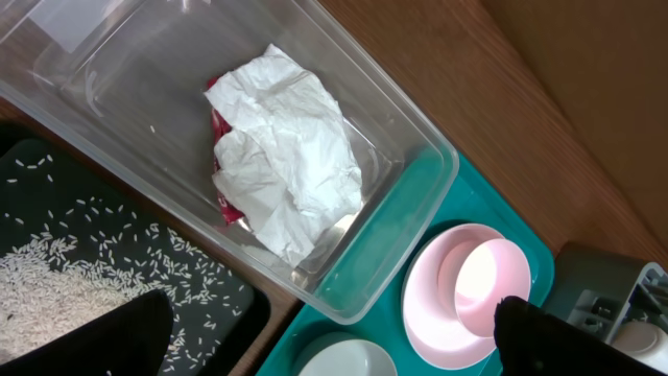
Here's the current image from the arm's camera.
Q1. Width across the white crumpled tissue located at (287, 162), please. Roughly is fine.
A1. Close to 0.18m.

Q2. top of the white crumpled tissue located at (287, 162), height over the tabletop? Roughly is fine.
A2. It reaches 0.06m.

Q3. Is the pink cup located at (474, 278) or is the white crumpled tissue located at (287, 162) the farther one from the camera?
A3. I think the pink cup.

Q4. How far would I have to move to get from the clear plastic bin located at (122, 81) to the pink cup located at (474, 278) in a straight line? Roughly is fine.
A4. Best guess: 0.46m.

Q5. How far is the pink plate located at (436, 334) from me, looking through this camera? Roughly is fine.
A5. The camera is 0.43m from the pink plate located at (436, 334).

